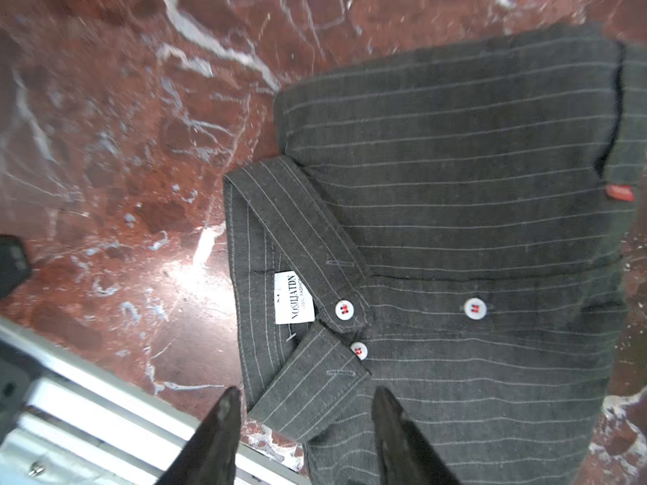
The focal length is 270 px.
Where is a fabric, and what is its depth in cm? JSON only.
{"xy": [430, 197], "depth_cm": 16.0}
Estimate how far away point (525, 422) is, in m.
0.165
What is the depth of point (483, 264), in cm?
16.1
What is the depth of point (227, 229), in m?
0.191
